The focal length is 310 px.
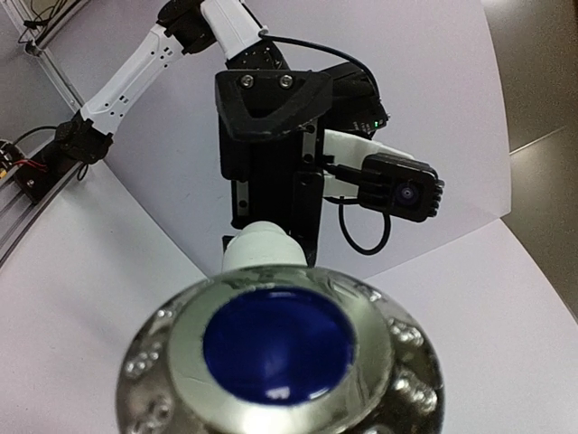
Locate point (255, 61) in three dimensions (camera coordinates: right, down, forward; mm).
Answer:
(-27, -156, 285)

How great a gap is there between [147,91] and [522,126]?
1.422 m

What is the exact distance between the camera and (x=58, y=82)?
0.542 m

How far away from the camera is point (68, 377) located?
1.174 ft

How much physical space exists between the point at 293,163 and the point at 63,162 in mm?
482

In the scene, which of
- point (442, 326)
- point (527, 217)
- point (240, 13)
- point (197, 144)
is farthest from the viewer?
point (527, 217)

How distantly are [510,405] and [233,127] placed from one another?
2.648 ft

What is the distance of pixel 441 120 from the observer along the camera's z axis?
67.3 cm

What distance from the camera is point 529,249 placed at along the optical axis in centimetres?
80.0

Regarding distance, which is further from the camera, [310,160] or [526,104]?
[526,104]

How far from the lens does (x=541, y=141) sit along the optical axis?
1050 millimetres

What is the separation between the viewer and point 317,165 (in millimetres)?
202

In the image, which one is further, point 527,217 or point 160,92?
point 527,217

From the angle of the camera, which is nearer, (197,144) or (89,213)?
(89,213)

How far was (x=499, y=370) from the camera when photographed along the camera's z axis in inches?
22.29

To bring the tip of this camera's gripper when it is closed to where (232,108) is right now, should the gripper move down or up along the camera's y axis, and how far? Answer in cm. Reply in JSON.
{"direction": "up", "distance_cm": 9.9}

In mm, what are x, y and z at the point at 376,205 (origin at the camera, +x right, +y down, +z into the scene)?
(61, -8, 197)

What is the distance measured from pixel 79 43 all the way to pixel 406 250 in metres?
1.068

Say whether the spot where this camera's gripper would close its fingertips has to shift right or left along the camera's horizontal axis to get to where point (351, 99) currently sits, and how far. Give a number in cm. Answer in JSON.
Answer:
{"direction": "right", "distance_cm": 5.5}

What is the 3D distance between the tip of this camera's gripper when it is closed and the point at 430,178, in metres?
0.138

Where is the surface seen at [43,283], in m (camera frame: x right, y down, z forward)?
(-0.385, 0.106, 0.393)

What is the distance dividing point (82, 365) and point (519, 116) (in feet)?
5.331

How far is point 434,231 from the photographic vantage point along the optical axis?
2.920ft

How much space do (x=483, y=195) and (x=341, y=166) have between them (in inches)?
32.84

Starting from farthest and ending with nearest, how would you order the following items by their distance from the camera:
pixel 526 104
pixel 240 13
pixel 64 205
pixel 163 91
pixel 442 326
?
pixel 526 104
pixel 442 326
pixel 163 91
pixel 64 205
pixel 240 13

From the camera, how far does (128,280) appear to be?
59.0 cm

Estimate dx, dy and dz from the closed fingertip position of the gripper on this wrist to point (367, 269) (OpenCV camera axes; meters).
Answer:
(0.273, 0.117, 0.883)
